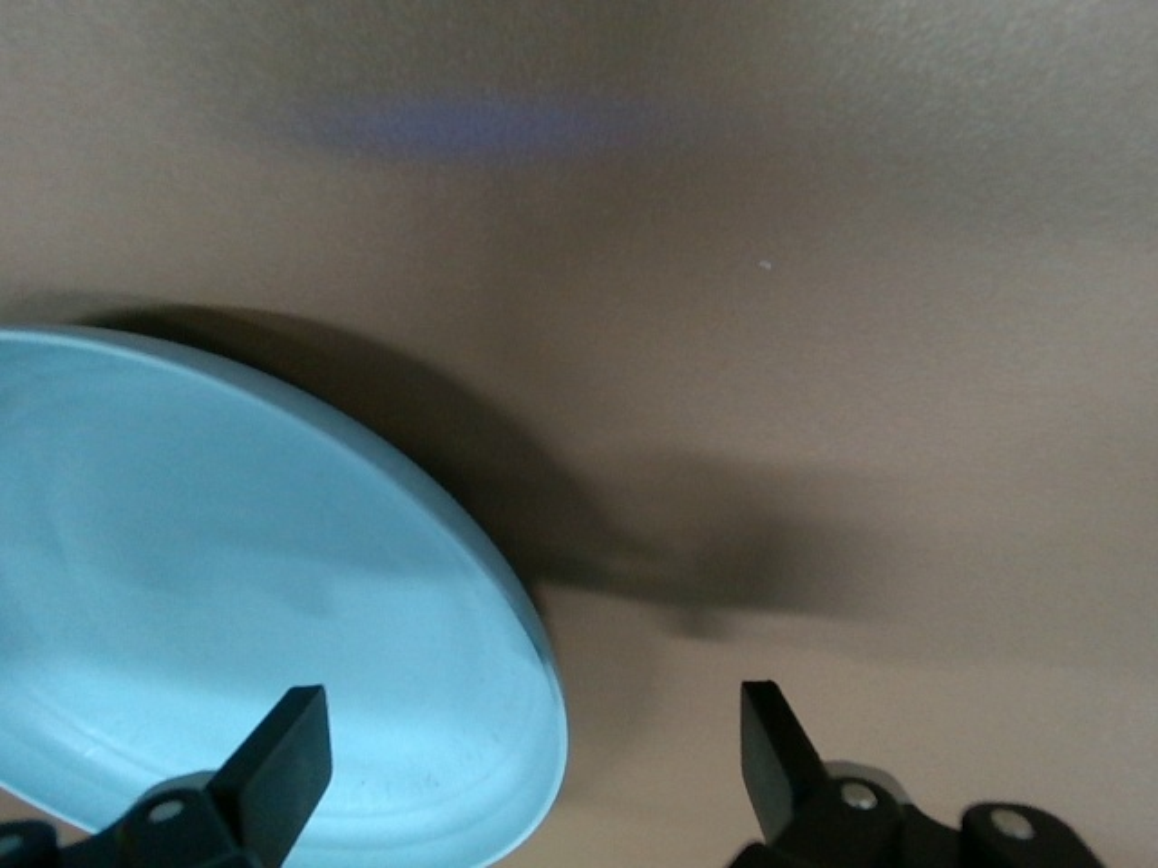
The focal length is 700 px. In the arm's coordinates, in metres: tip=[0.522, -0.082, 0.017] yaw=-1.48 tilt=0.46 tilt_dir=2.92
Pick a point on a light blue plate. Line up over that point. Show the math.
Light blue plate: at (219, 547)
Going straight down, the gripper lands at: (557, 606)
Gap right in the image ≈ -0.088 m
Gap up in the image ≈ 0.017 m
Image right, in the arm's axes = (cos(yaw), sin(yaw)) = (cos(-1.48), sin(-1.48)) = (0.091, -0.996)
Image up, in the arm's axes = (-sin(yaw), cos(yaw)) = (0.996, 0.091)
Move = gap right × image right + gap up × image up = -0.088 × (0.091, -0.996) + 0.017 × (0.996, 0.091) = (0.009, 0.089) m
Target = tip + move = (0.522, -0.082) + (0.009, 0.089) = (0.531, 0.007) m
Length of the move = √(0.009² + 0.089²) = 0.089 m
Already lined up (within 0.02 m)? 0.089 ≥ 0.02, so no
